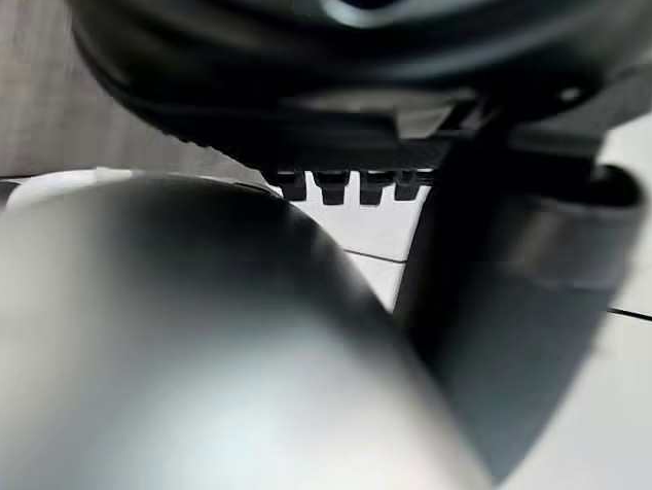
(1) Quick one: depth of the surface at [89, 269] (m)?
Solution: 0.07 m
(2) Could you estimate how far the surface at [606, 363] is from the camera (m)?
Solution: 0.19 m
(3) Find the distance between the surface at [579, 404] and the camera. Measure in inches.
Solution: 8 in
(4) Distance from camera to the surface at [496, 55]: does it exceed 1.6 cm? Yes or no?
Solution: Yes
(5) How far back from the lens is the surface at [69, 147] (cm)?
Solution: 52 cm
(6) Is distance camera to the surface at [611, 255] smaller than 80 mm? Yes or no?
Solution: Yes
